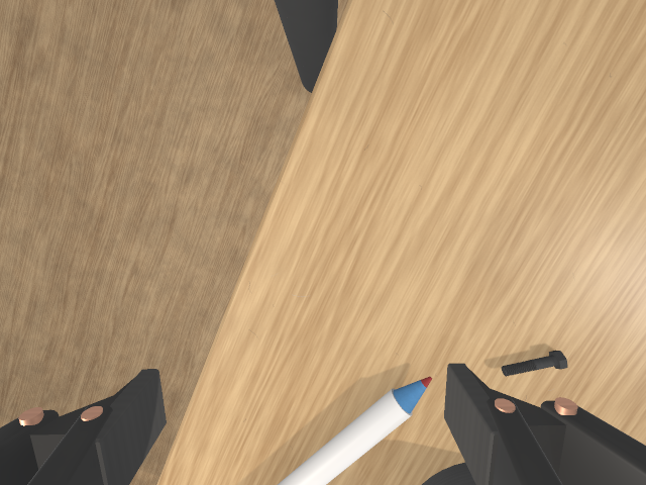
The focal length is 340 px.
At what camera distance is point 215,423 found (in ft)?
0.689

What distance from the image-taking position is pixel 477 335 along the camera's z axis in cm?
19.3

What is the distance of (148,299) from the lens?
1054 millimetres

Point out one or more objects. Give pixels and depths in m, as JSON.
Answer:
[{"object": "marker", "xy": [359, 435], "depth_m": 0.192}, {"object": "bolt", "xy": [536, 364], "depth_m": 0.189}]

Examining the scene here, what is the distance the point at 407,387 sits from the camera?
192 millimetres

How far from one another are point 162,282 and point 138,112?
1.624 feet

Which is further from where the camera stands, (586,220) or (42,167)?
(42,167)

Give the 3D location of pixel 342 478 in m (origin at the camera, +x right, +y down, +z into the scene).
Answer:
(0.013, 0.153, 0.217)

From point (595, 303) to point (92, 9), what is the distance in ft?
3.943

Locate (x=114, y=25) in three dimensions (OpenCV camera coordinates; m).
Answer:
(-0.547, -0.568, 0.881)

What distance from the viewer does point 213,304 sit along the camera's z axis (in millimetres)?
1054

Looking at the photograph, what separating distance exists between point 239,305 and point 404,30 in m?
0.164

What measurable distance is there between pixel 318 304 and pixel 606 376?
0.175m

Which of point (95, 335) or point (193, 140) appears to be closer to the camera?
point (193, 140)

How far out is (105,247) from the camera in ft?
3.339

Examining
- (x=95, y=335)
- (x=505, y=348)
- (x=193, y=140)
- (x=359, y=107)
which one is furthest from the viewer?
(x=95, y=335)

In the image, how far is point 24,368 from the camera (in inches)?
44.01

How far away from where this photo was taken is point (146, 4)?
0.868 metres
